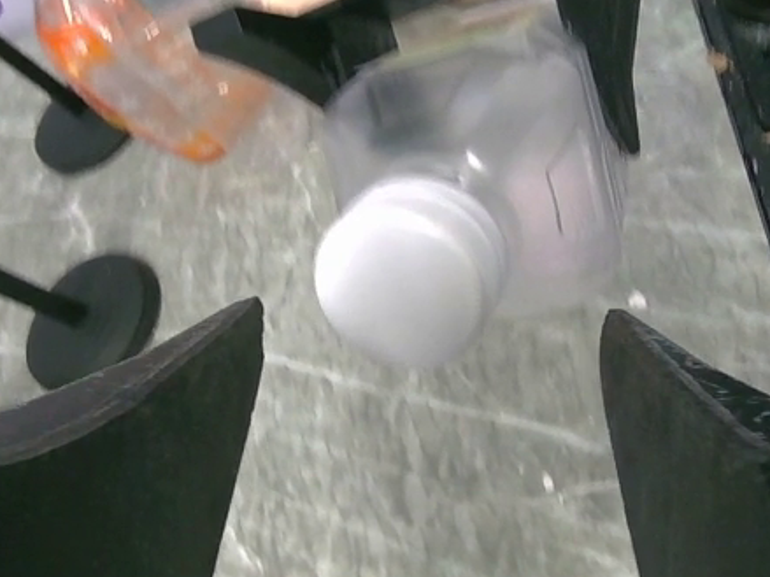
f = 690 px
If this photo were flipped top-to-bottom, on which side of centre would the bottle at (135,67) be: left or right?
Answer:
Left.
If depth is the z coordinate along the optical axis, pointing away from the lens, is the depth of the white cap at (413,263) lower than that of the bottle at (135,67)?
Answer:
Yes.
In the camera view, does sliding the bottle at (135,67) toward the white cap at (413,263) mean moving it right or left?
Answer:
Right.
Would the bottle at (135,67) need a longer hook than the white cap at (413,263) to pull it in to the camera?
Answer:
Yes.
